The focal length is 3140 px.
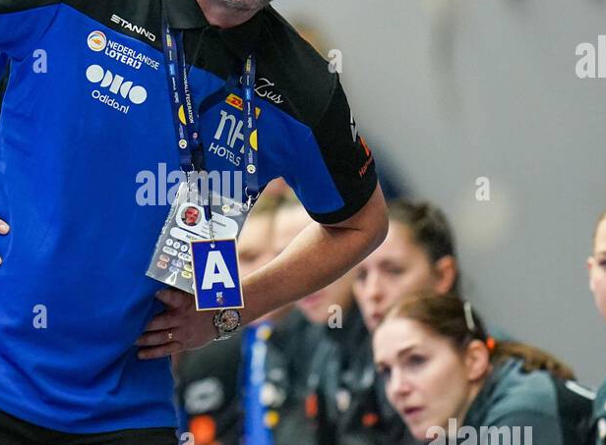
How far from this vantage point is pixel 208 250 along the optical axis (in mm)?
4611

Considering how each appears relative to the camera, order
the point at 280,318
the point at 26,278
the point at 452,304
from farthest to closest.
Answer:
the point at 280,318 → the point at 452,304 → the point at 26,278

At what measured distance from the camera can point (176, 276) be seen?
14.9 feet

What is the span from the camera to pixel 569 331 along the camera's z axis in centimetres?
808

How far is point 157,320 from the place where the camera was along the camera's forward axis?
459 centimetres

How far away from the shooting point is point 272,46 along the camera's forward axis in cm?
467

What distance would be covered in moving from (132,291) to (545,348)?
12.4ft

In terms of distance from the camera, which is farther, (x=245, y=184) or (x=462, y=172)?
(x=462, y=172)

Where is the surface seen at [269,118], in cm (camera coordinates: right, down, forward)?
(-5, -15, 464)

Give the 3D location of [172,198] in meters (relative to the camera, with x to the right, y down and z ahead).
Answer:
(-0.19, -0.03, 4.52)

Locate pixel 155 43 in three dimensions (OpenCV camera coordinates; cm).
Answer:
(-21, -26, 453)

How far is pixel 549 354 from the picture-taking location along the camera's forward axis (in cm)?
758

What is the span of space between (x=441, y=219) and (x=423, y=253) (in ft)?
0.32

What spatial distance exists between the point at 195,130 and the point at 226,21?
17cm

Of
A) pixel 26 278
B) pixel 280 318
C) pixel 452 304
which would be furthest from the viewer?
pixel 280 318

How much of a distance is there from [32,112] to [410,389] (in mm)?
3128

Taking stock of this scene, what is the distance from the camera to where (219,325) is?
4.87 meters

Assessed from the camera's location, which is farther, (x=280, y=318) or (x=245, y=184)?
(x=280, y=318)

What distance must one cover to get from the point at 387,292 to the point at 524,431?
1048mm

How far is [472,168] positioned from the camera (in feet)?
27.0

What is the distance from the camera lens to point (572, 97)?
8165 millimetres

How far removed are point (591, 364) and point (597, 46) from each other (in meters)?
0.83

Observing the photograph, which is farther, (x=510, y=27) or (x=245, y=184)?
(x=510, y=27)
